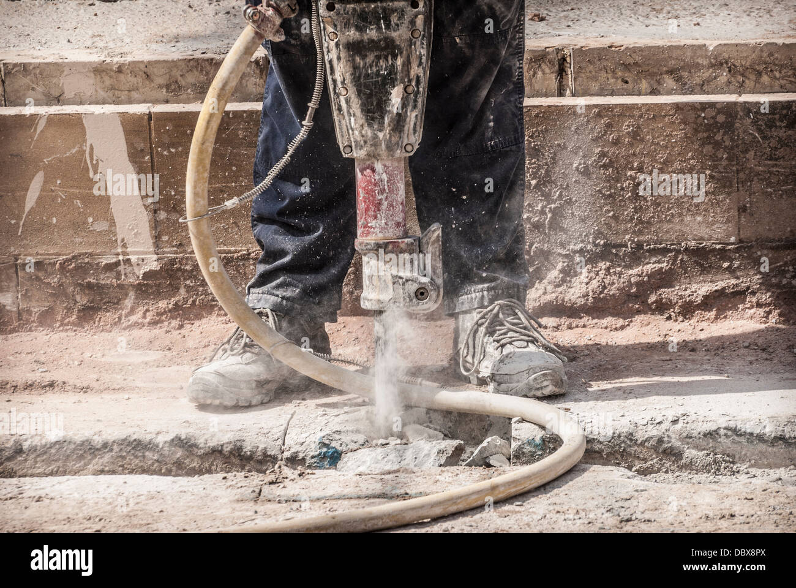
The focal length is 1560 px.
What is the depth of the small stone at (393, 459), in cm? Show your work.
Edge pixels: (337, 464), (463, 450)
Actual span ≈ 28.3 cm
Span in pixels = √((463 - 337)² + (464 - 450)²) = 127 px
Distance = focal length · actual span / span in pixels = 1560 · 28.3 / 127 = 347.6 cm
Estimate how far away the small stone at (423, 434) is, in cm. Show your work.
Edge pixels: (404, 436), (443, 433)
Actual span ≈ 9.4 cm
Span in pixels = √((443 - 404)² + (436 - 433)²) = 39 px
Distance = focal length · actual span / span in pixels = 1560 · 9.4 / 39 = 376.0 cm
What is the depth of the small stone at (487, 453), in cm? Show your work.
Edge pixels: (463, 465), (508, 464)
Actual span ≈ 10.4 cm
Span in pixels = √((508 - 463)² + (465 - 464)²) = 45 px
Distance = focal length · actual span / span in pixels = 1560 · 10.4 / 45 = 360.5 cm
